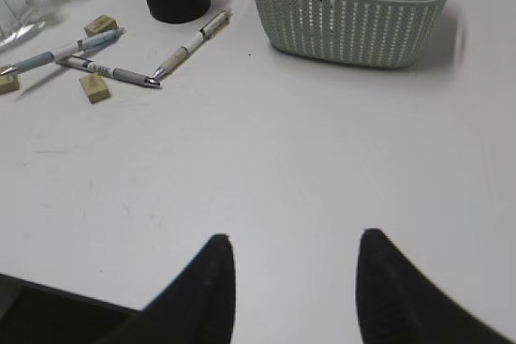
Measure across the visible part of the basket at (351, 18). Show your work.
Actual span ≈ 18.4 cm
Opposite edges: (259, 15), (438, 15)
Span in pixels = 438 - 259 = 179 px
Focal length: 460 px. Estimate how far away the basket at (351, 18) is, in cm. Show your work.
Depth = focal length × actual span / span in pixels = 460 × 18.4 / 179 = 47.3 cm
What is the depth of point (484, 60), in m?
0.51
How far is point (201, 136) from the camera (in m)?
0.45
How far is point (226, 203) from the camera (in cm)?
40.2
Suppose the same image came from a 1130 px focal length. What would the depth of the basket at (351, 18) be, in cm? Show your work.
Depth = focal length × actual span / span in pixels = 1130 × 18.4 / 179 = 116.2 cm
